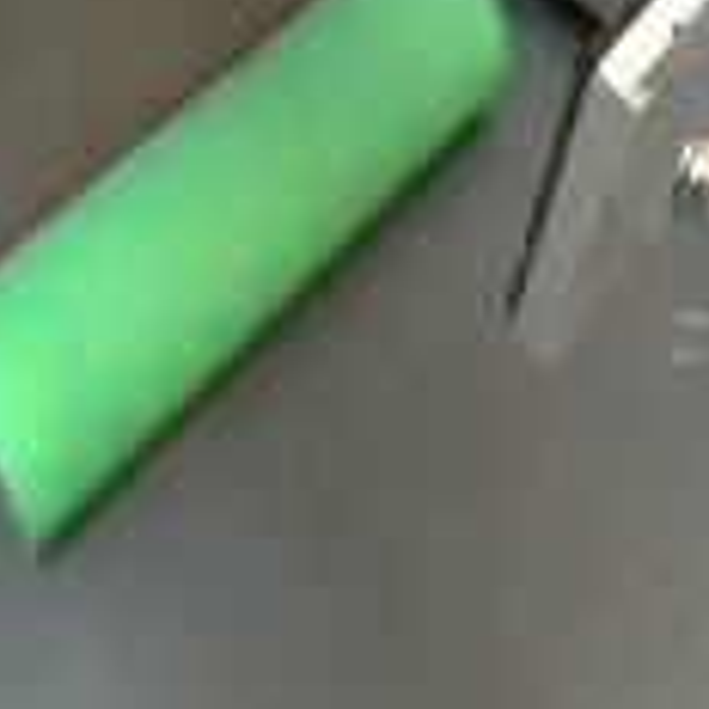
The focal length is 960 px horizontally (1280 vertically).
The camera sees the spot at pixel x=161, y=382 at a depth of 20 centimeters.
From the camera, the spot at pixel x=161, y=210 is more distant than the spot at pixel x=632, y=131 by 10 centimeters.
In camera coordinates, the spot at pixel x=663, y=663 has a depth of 21 centimeters.
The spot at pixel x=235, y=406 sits 22 centimeters from the camera.
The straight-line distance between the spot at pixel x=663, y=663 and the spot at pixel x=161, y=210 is 13 centimeters.
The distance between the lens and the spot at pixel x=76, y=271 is 20 centimeters.
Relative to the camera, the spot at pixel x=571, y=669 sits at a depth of 20 centimeters.
